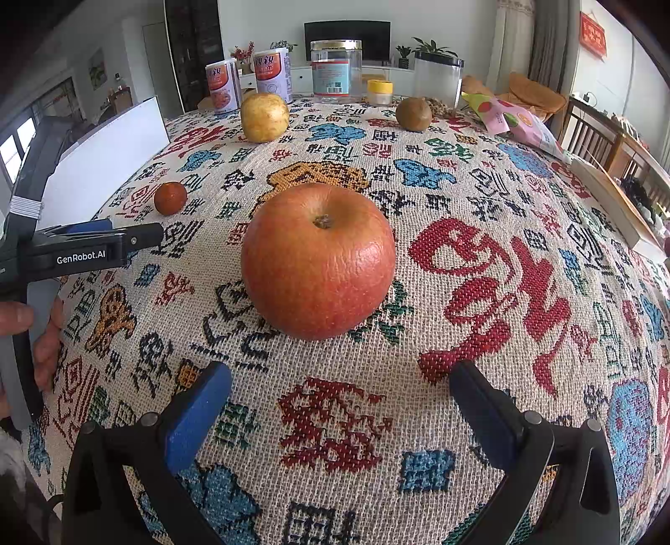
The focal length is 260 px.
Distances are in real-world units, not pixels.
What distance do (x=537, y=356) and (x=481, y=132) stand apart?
1.203 ft

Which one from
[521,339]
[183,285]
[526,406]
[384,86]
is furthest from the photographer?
[384,86]

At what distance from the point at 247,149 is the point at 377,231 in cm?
24.8

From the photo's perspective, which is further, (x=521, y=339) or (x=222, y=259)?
(x=222, y=259)

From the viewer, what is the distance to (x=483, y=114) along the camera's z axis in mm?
298

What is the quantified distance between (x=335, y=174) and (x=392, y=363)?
16.7 centimetres

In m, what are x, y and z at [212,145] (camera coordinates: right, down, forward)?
(-0.172, -0.196, 0.283)

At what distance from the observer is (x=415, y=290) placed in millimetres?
136

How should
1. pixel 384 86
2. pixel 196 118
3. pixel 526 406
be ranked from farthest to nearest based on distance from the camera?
pixel 196 118
pixel 384 86
pixel 526 406

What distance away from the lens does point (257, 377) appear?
0.362 ft

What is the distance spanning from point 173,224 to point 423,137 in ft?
0.971

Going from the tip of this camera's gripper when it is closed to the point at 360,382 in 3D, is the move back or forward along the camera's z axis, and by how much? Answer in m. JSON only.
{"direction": "back", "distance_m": 0.021}

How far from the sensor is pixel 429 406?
0.100 metres

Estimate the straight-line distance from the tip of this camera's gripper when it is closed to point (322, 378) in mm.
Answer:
22

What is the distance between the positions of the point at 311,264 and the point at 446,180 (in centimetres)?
18.5

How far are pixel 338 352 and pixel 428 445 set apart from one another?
0.194 ft

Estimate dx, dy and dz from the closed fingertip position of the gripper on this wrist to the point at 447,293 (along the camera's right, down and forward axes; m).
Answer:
(0.059, -0.034, 0.005)

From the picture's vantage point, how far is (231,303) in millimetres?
134

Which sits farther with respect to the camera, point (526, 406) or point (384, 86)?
point (384, 86)

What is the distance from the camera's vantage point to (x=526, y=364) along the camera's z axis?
106 mm

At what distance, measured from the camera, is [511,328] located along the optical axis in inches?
4.71

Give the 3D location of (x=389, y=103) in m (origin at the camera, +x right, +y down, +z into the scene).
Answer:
(0.090, -0.324, 0.362)

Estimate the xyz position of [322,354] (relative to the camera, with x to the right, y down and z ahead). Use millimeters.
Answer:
(-7, 30, 116)

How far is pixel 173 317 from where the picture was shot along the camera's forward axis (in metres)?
0.128

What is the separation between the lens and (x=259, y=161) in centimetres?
23.2

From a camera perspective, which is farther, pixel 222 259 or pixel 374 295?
pixel 222 259

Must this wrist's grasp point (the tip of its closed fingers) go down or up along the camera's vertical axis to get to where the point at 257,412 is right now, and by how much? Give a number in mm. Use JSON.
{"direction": "down", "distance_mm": 18}
